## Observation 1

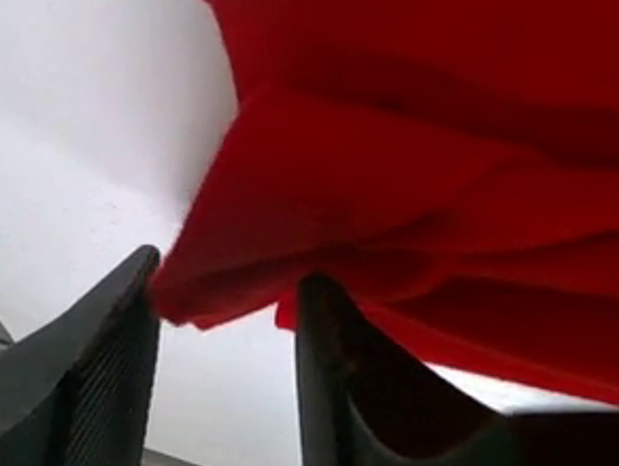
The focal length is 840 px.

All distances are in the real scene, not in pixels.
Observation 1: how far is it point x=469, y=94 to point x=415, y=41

10 millimetres

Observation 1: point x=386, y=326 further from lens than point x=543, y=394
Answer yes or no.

no

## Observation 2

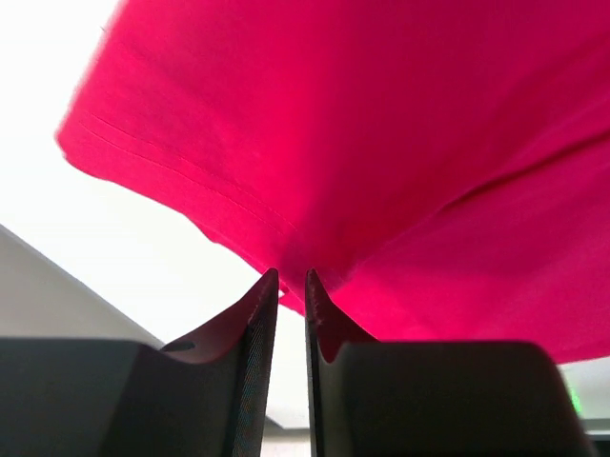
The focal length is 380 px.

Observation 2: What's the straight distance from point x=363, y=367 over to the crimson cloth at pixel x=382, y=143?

106 millimetres

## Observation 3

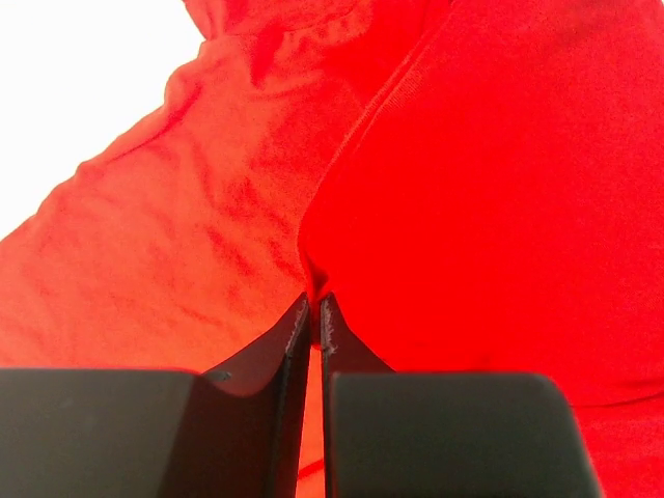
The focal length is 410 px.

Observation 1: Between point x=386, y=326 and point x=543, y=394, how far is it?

43 millimetres

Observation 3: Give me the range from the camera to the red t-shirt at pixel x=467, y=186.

176 millimetres

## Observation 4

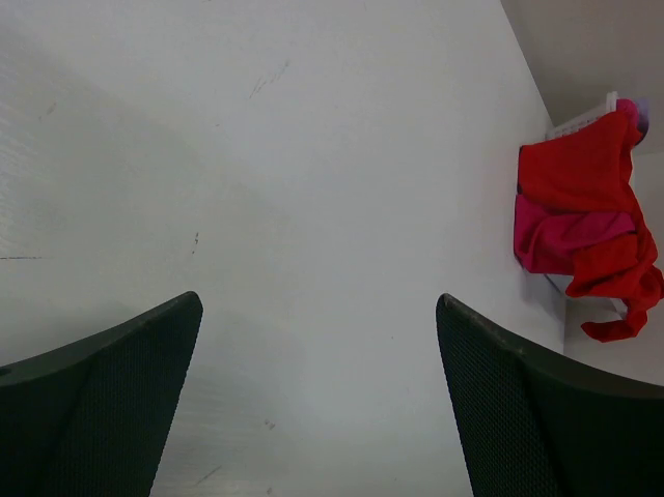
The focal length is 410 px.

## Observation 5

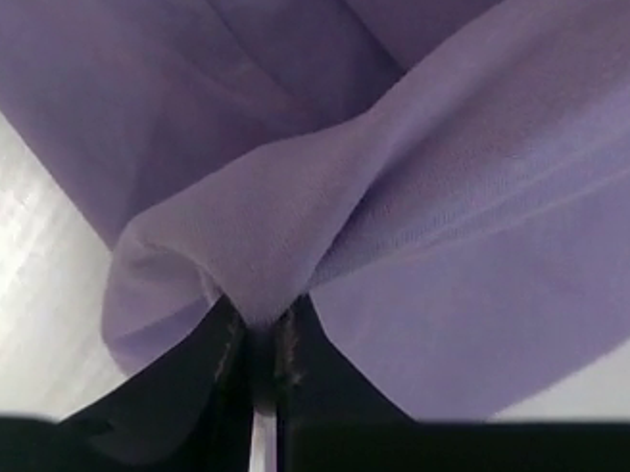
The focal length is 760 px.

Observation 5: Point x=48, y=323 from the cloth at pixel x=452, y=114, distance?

155 millimetres

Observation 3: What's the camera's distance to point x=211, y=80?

184 millimetres

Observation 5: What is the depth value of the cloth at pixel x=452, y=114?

146 millimetres

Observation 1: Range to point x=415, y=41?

102 millimetres

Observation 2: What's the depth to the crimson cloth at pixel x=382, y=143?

126 millimetres

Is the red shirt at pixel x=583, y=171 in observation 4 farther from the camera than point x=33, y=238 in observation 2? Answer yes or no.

yes

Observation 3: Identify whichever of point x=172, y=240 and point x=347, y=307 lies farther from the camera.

point x=172, y=240

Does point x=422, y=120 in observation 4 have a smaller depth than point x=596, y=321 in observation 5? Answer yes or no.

no

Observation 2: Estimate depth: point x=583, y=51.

96 millimetres

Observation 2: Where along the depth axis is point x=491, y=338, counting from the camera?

175 millimetres

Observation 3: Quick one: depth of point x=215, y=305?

229 millimetres

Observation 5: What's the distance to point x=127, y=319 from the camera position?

235 millimetres

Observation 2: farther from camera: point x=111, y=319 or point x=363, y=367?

point x=111, y=319

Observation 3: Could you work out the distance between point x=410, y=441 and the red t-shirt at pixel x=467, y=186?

160 millimetres

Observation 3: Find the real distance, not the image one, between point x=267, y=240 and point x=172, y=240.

55 millimetres

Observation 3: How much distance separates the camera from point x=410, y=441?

31 millimetres

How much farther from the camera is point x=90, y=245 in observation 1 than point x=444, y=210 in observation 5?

38 millimetres

